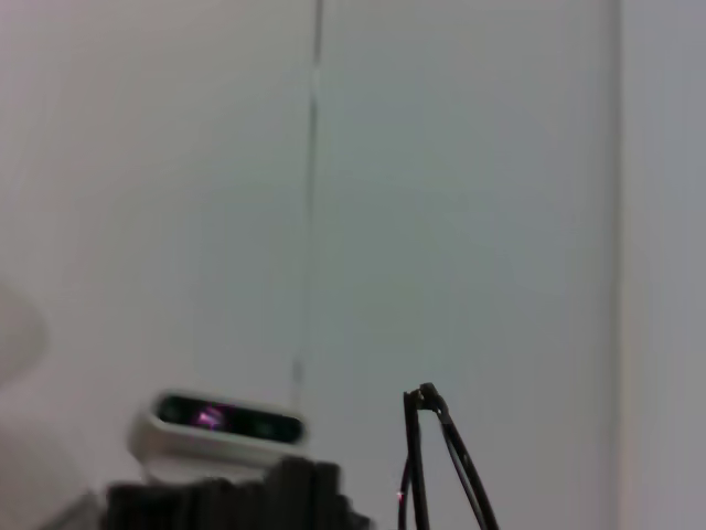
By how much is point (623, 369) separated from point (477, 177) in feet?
0.943

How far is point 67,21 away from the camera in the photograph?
784 mm

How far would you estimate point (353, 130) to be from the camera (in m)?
0.803

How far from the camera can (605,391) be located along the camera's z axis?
0.804 meters

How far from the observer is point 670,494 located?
707 millimetres

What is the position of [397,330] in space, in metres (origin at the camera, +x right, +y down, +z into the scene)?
(0.044, 0.075, 0.782)

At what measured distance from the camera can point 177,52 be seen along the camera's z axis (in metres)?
0.791

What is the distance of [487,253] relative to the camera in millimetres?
808

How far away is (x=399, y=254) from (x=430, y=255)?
3.8 cm

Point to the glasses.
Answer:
(415, 451)

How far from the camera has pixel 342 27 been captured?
2.694 ft

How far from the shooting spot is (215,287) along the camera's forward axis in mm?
759

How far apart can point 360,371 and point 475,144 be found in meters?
0.311

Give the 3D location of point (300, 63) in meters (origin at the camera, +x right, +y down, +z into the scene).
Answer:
(-0.072, -0.244, 0.807)

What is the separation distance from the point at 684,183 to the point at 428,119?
0.297 meters
